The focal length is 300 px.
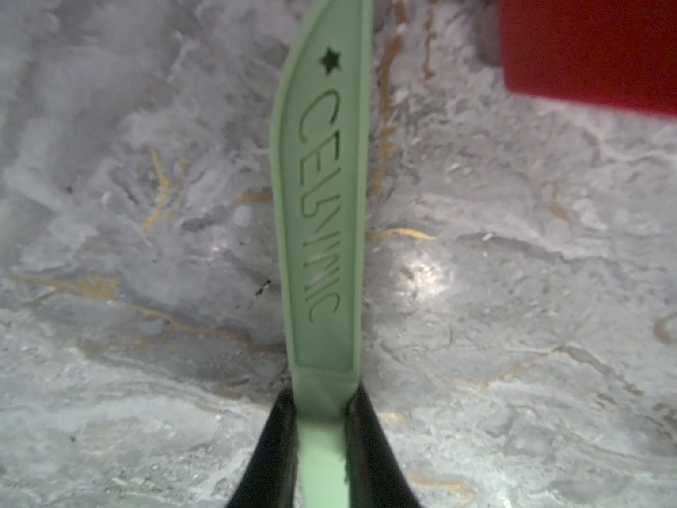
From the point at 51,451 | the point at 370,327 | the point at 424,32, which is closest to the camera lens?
the point at 424,32

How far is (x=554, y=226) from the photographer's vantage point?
0.211 ft

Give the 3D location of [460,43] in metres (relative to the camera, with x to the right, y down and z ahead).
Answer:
(0.020, -0.032, 0.048)

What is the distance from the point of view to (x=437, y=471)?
0.106m

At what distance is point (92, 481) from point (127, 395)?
0.166 ft

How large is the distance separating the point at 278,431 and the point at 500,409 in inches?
2.53

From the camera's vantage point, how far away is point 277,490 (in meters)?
0.062

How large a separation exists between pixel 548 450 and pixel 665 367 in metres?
0.040

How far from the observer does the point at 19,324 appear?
72mm

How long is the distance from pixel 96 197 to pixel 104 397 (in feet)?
0.197

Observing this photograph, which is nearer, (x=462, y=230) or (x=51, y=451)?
(x=462, y=230)

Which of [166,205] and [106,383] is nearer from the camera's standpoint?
[166,205]

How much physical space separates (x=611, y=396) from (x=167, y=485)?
0.476 feet

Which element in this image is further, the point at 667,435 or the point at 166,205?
the point at 667,435

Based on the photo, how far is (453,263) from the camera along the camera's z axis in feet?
0.222

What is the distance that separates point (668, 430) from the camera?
0.321 ft

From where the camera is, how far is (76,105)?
5.0 cm

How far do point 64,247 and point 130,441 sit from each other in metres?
0.067

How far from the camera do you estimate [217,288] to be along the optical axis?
0.226 ft

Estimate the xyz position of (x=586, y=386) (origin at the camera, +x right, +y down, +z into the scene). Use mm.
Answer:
(69, 34, 88)

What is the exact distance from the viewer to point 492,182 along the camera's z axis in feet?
0.194

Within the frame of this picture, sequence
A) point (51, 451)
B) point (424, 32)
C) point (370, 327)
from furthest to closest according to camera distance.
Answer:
point (51, 451)
point (370, 327)
point (424, 32)

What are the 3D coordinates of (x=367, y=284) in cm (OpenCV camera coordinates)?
(0.6, 0.6, 6.9)
